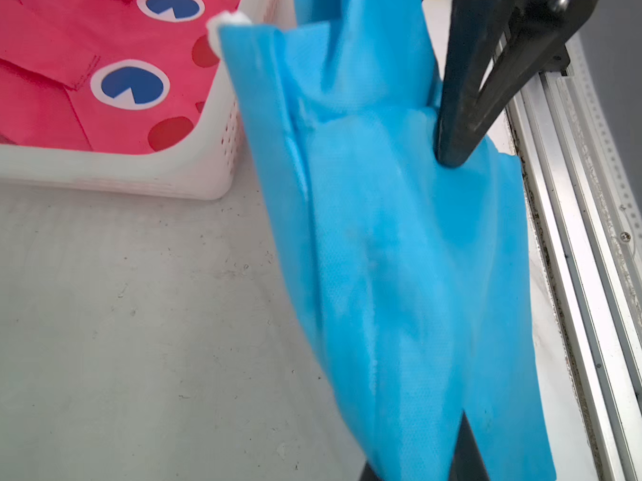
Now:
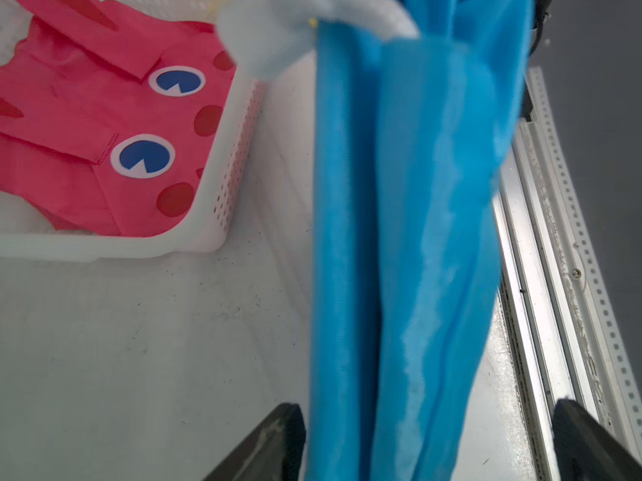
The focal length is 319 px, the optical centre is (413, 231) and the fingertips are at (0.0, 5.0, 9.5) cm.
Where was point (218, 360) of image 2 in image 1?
[223, 323]
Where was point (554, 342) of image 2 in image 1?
[604, 310]
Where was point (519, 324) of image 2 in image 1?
[565, 290]
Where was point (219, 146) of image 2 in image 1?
[224, 78]
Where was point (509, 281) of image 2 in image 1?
[552, 247]
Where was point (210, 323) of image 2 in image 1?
[213, 281]
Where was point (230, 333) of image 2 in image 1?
[237, 293]
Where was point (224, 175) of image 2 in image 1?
[231, 106]
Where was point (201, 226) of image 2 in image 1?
[204, 155]
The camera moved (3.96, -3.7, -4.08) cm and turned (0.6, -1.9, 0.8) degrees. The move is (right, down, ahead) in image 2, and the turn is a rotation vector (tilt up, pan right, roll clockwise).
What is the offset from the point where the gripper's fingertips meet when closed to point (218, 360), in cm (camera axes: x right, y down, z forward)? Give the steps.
Match in image 1: (223, 323)
Lens distortion: small, but non-square pixels can throw off triangulation
Depth ≈ 27.7 cm
Right of the camera ≈ -17.0 cm
Down from the camera ≈ 10.5 cm
From the fingertips = (right, down, depth) - fingertips = (-17.0, 10.5, 27.7) - (0.0, 5.0, 9.5) = (-17.0, 5.5, 18.2) cm
Is that point where the fingertips would close? no
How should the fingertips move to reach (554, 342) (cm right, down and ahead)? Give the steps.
Match in image 1: (604, 310)
Lens distortion: small
With the camera's turn undone = (604, 310) rotated by (-0.6, 1.9, -0.8) degrees = (620, 312)
Parallax in x = 620 - 554 = 66 px
Pixels from centre = 620 - 413 = 207 px
Depth = (focal length * move right - pixels from centre * move ahead) / parallax = (319 * 3.96 - 207 * (-4.08)) / 66 = (1263.24 - (-844.56)) / 66 = 2107.8 / 66 = 31.9 cm
Right of the camera ≈ 14.0 cm
Down from the camera ≈ 10.3 cm
From the fingertips = (right, down, depth) - fingertips = (14.0, 10.3, 31.9) - (0.0, 5.0, 9.5) = (14.0, 5.3, 22.4) cm
Is that point where the fingertips would close? no
